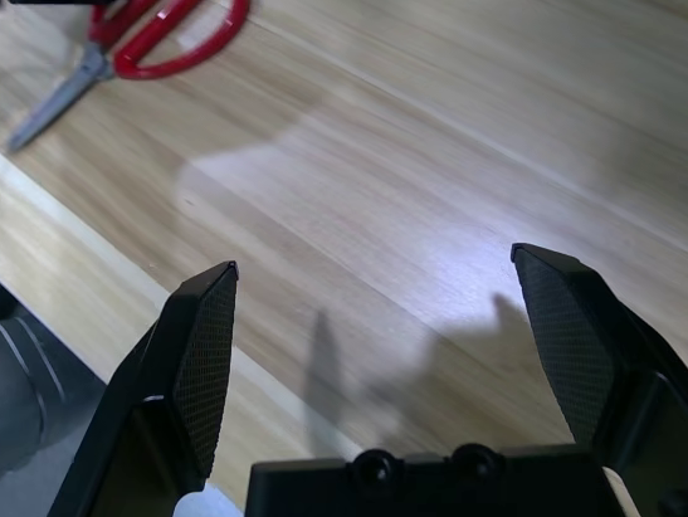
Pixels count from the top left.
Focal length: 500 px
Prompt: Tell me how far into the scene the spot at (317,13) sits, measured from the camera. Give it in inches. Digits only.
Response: 9.2

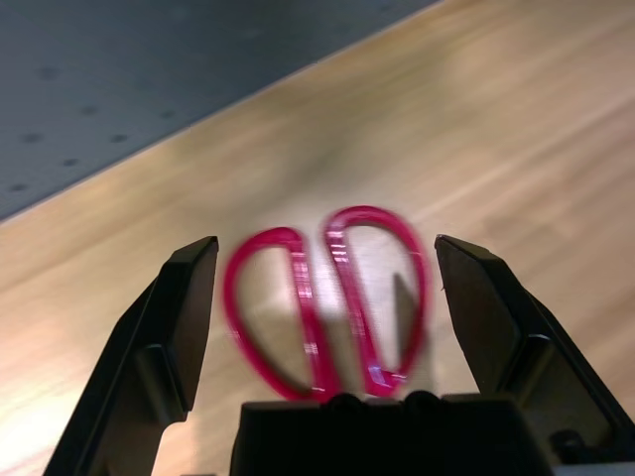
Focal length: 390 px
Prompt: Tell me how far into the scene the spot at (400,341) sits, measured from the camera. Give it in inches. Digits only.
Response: 6.5

